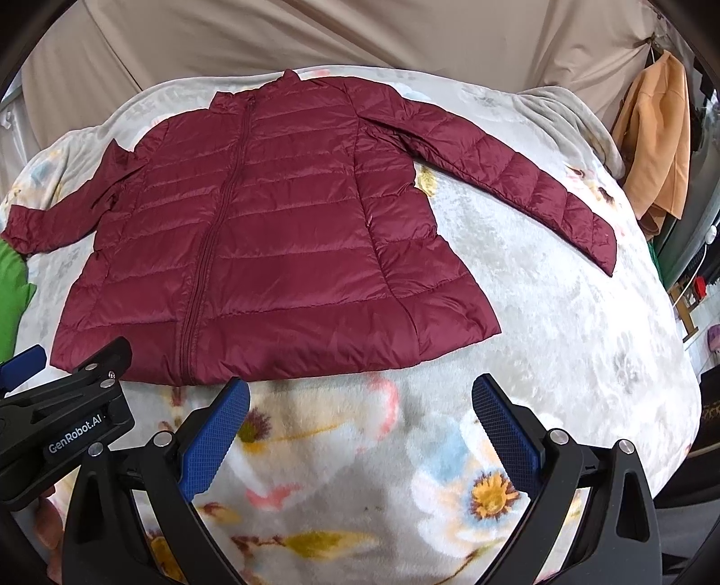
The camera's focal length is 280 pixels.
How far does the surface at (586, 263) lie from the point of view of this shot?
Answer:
0.329 metres
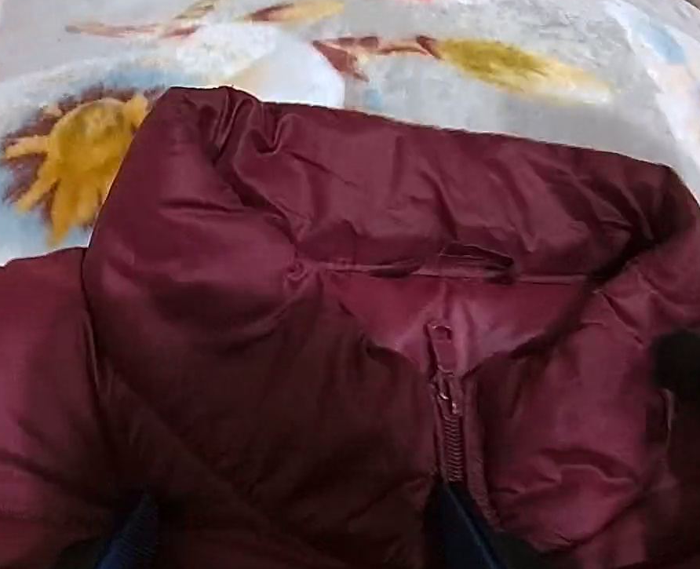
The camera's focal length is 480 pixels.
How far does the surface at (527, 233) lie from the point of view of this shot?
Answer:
0.109 metres
